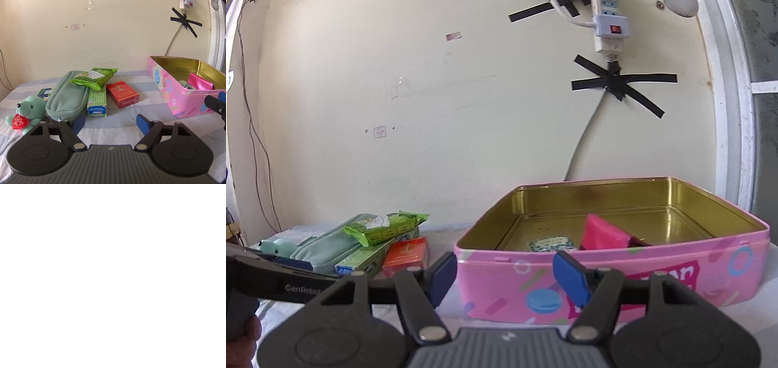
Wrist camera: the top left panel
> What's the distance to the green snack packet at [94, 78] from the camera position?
Roughly 274 mm from the viewpoint.
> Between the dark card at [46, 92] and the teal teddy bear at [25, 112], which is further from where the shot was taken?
the dark card
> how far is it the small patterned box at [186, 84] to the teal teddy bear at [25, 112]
approx 429 mm
